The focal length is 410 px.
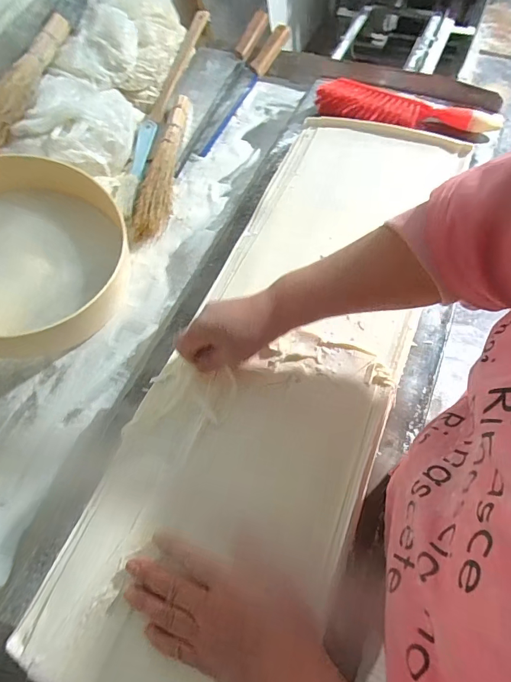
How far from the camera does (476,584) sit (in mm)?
180

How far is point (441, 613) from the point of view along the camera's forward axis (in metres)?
0.194

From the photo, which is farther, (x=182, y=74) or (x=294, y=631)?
(x=182, y=74)

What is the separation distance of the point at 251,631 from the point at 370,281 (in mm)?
296

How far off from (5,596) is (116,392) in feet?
0.838

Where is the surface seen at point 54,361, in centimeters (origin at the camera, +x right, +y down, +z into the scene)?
(-29.9, 3.0, 60.3)

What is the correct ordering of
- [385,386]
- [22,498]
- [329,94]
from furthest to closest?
[329,94] → [22,498] → [385,386]

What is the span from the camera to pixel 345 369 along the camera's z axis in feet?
1.465

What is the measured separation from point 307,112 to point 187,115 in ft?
0.761

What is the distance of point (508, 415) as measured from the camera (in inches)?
8.10

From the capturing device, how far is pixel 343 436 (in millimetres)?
418

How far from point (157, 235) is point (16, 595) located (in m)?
0.530

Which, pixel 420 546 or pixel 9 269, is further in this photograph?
pixel 9 269

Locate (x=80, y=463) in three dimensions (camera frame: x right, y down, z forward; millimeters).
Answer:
(-219, 154, 509)

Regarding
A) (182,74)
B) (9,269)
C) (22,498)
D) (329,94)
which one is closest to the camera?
(22,498)

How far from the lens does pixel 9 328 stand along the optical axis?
1.996 ft

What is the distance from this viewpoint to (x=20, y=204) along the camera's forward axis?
0.647 metres

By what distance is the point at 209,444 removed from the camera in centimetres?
41.1

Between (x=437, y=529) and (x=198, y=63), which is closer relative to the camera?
(x=437, y=529)

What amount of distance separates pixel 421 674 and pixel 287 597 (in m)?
0.152

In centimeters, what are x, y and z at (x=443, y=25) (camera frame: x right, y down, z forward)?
(86.1, -144.3, 186.0)

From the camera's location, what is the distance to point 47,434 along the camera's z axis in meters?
0.549

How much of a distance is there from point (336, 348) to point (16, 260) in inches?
20.56
